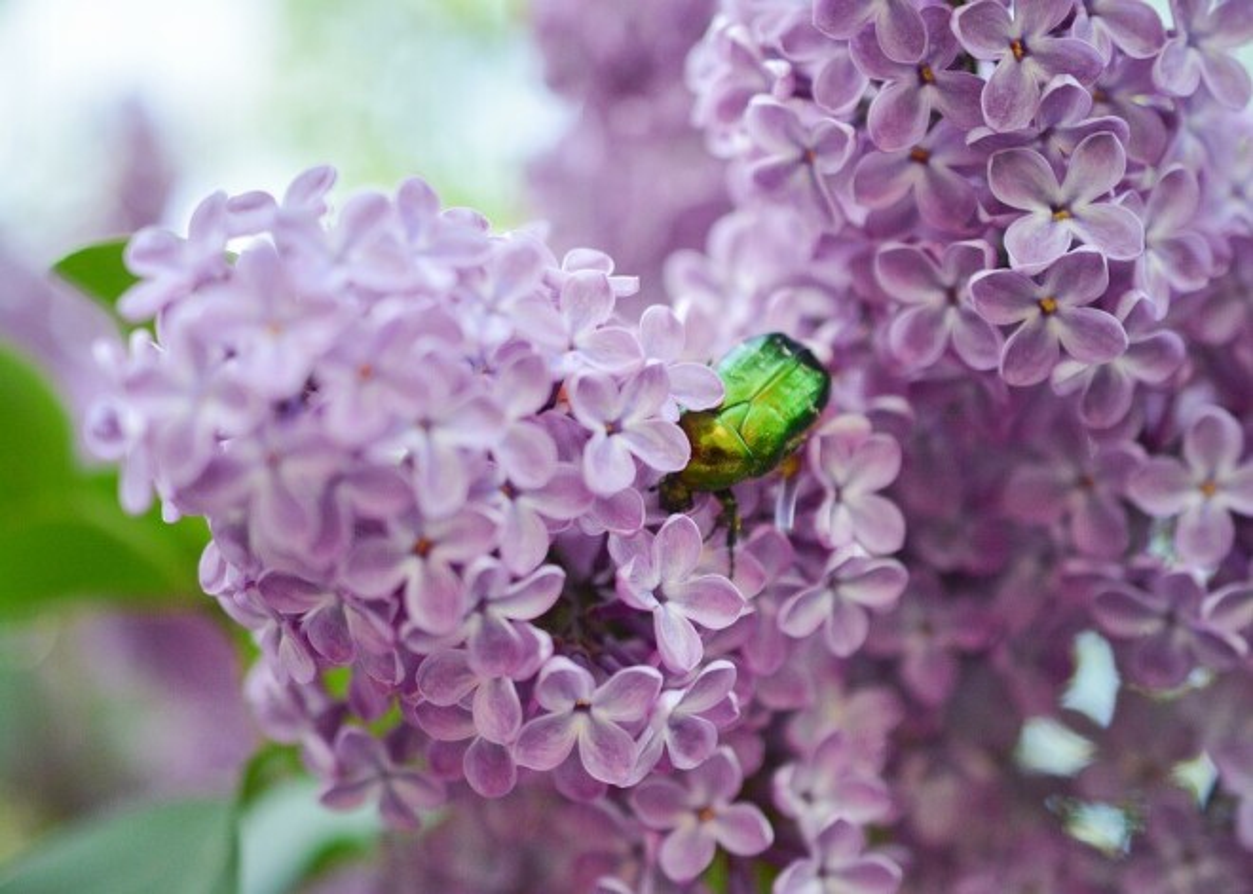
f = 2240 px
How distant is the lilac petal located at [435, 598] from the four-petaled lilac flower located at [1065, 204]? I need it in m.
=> Around 0.071m.
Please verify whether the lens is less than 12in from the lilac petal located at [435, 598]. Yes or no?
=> Yes.
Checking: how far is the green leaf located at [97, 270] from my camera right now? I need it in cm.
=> Around 26.1cm.
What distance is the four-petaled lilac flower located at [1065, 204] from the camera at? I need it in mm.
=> Around 209mm.
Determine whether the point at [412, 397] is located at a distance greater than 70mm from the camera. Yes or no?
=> Yes.
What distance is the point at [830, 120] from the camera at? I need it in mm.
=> Around 220mm.
